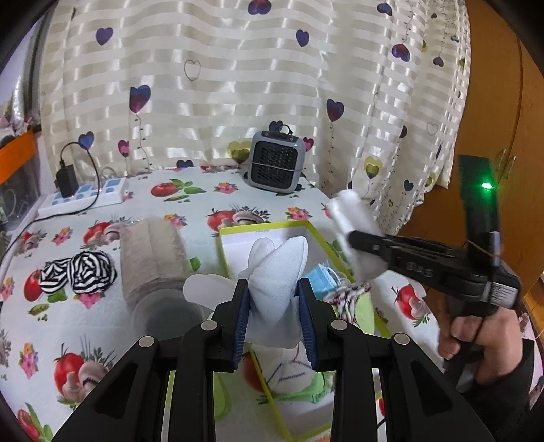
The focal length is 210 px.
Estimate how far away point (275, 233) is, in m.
0.337
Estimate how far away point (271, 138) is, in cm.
40.7
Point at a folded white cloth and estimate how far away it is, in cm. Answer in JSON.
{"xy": [277, 272], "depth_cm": 10.7}
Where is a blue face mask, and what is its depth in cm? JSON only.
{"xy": [323, 275], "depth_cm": 20.2}
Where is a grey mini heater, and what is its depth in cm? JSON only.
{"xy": [275, 167], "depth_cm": 43.7}
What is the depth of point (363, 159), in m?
0.596
